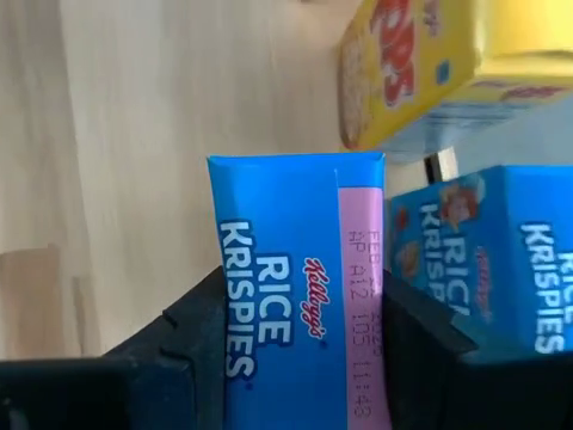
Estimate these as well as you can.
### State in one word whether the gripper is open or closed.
Closed

### Who's closer to the camera, the point at x=154, y=299 or the point at x=478, y=173?
The point at x=478, y=173 is the nearer one.

### Give the depth of the point at x=352, y=180 relative to the camera.
Estimated at 88 millimeters.

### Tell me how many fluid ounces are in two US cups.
16 fluid ounces

### The point at x=87, y=284 is how far from the camera?
243 millimeters or so.

### What depth would a depth sensor at the camera report for the held box seen at x=293, y=298?
Depth: 85 millimeters.

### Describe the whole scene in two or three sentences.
A black gripper holds a small blue Kellogg's Rice Krispies box with its printed end facing the camera. To the right are another blue Rice Krispies box and a yellow cereal box with red lettering. They are above a light wood-grain surface.

